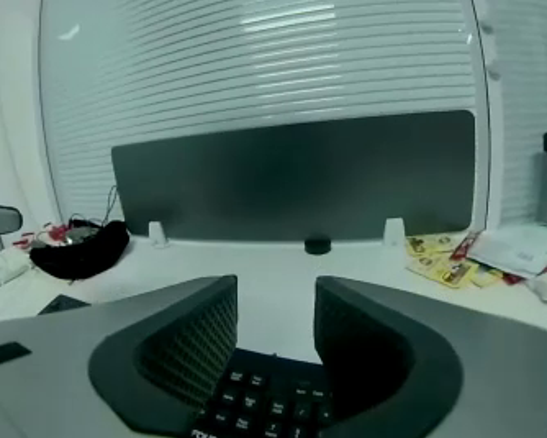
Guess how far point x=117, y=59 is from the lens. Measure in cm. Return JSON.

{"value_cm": 47.4}

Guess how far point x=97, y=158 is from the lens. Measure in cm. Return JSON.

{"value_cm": 58.9}

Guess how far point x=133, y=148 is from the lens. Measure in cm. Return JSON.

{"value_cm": 52.2}

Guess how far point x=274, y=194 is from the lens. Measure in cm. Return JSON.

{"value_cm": 48.2}

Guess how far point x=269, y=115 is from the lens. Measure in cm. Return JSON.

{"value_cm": 44.9}

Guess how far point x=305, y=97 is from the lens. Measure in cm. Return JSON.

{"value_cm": 42.1}

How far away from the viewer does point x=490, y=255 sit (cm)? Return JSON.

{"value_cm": 33.7}

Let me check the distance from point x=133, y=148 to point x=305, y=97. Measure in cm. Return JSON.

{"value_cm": 41.3}

